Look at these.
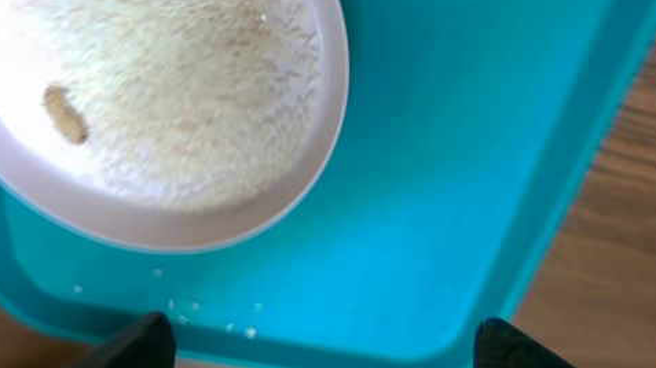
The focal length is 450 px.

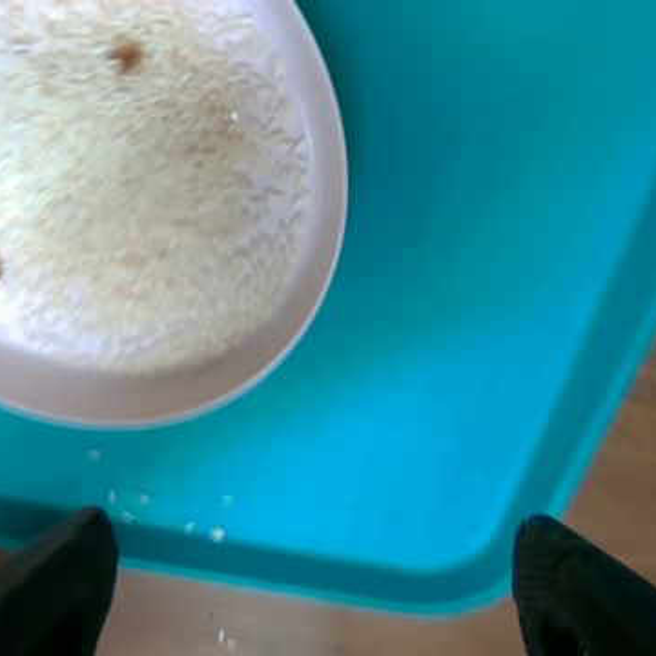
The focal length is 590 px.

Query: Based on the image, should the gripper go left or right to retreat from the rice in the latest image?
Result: right
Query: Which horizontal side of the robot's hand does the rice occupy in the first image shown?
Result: left
